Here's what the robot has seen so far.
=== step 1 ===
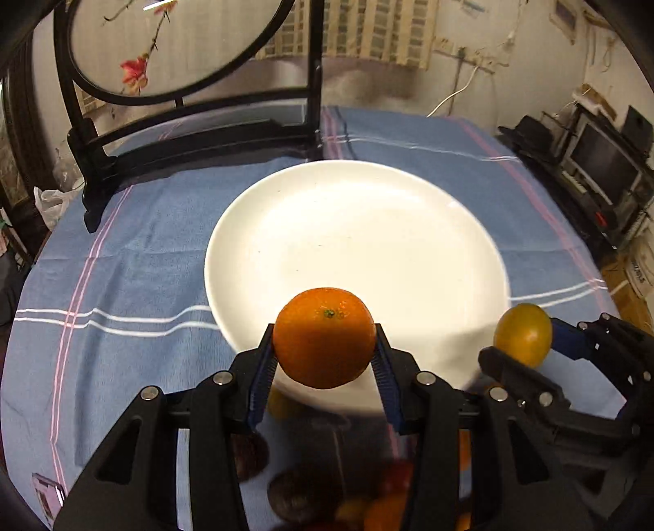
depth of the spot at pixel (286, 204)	24.5cm
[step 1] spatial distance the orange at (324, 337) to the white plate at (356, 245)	14.7cm
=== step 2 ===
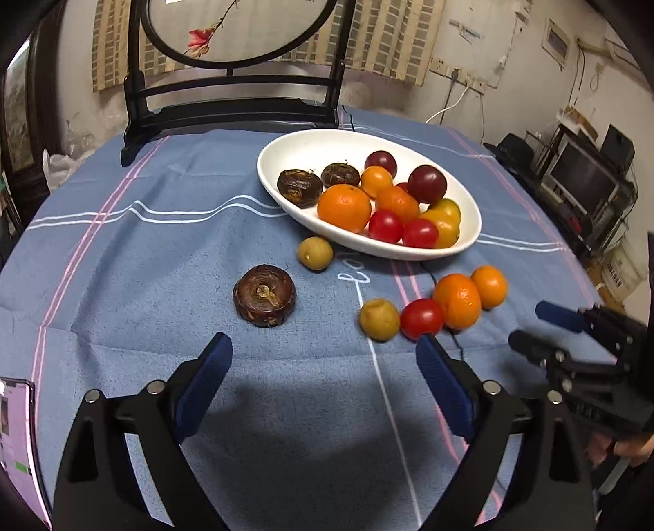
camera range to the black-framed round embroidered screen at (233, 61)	26.6cm
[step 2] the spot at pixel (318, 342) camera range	15.7cm
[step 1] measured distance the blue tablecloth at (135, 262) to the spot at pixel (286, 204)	17.4cm
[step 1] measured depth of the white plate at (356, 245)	22.9cm
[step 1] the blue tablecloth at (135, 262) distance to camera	21.1cm
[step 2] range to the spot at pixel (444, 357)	8.7cm
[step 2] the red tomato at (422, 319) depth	15.5cm
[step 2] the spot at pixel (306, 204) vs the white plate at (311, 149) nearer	the spot at pixel (306, 204)
